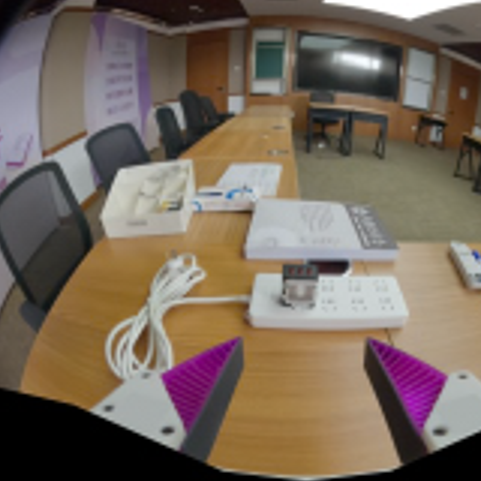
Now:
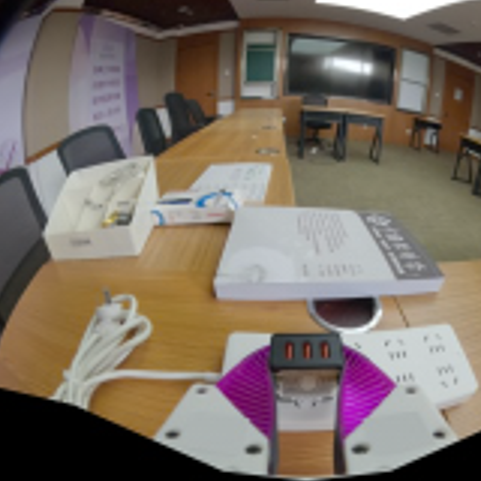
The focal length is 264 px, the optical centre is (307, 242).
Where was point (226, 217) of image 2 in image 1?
[249, 207]
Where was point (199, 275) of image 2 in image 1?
[232, 245]
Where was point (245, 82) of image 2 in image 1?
[254, 78]
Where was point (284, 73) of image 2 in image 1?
[293, 69]
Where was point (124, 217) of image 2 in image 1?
[174, 205]
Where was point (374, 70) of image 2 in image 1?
[382, 66]
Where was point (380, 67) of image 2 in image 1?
[388, 63]
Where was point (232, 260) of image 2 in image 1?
[256, 234]
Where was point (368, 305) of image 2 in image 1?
[343, 264]
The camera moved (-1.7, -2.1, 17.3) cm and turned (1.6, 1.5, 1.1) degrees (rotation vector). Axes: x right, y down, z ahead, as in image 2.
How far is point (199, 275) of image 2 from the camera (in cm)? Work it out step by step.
Same point in image 1: (232, 245)
Lens distortion: too large to triangulate
Depth ≈ 32.2 cm
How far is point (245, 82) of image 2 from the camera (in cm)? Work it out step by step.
Same point in image 1: (254, 78)
Lens distortion: too large to triangulate
Depth ≈ 435.8 cm
